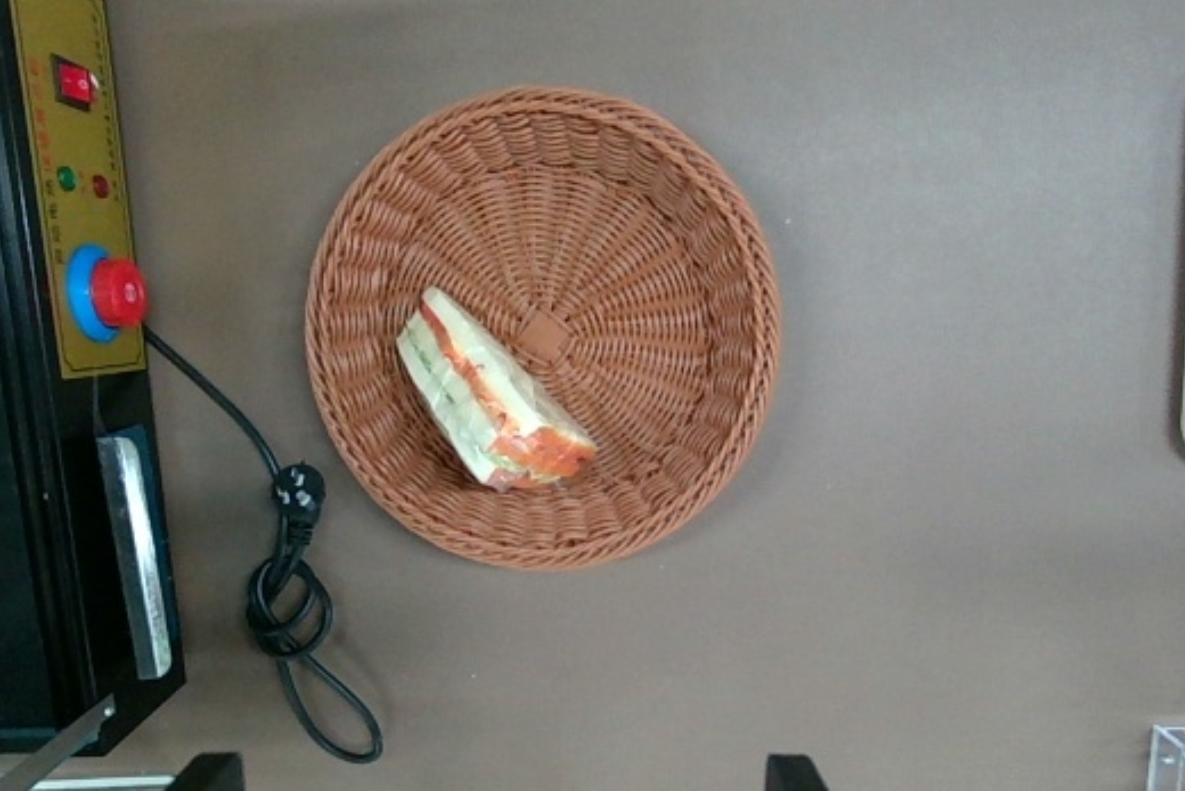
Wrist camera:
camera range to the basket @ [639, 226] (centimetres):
57
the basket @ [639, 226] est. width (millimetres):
291
